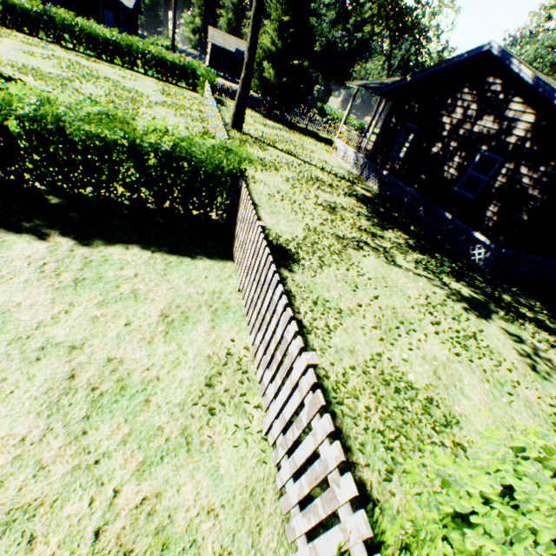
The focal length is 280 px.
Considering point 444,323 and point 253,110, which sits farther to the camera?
point 253,110

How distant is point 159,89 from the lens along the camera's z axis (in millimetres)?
19391

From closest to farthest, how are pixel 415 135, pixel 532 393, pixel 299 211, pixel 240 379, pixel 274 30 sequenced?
1. pixel 240 379
2. pixel 532 393
3. pixel 299 211
4. pixel 415 135
5. pixel 274 30

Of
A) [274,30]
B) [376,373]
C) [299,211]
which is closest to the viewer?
[376,373]

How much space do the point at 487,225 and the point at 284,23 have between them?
2462cm

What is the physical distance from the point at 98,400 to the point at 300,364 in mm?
2210

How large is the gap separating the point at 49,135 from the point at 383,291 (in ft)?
24.0

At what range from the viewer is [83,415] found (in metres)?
2.81

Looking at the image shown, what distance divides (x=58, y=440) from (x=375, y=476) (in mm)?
3351

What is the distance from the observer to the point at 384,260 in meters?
8.40

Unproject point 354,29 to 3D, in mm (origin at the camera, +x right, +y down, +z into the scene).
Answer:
(15765, -51620, 57656)

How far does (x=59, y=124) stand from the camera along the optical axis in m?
4.67

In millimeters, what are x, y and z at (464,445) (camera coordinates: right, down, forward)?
(2677, 2403, 3994)

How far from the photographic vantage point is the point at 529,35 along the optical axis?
71688mm

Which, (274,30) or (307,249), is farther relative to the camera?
(274,30)

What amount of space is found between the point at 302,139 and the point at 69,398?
24112mm

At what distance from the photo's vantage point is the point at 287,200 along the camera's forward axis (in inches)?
389

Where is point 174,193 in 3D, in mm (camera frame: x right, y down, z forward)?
(-2058, -1679, 5512)

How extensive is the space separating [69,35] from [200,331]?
30.6 m

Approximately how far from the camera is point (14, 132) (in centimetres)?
505

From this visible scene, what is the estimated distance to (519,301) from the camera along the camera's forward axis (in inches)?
359

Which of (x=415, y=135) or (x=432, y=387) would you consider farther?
(x=415, y=135)

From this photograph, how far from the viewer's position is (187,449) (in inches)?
113
